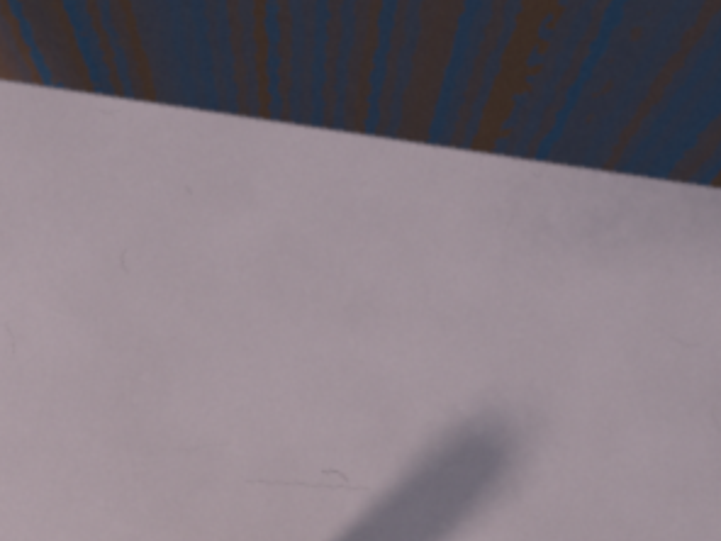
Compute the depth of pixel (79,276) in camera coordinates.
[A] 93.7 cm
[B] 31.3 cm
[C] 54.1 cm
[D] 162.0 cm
B
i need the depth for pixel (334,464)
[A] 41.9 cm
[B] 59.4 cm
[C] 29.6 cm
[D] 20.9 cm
C
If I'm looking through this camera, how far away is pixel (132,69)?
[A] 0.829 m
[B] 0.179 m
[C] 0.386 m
A
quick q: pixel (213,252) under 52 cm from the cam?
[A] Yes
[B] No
A
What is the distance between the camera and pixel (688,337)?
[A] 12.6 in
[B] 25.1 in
A
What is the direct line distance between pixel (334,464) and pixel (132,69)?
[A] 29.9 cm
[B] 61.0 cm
B
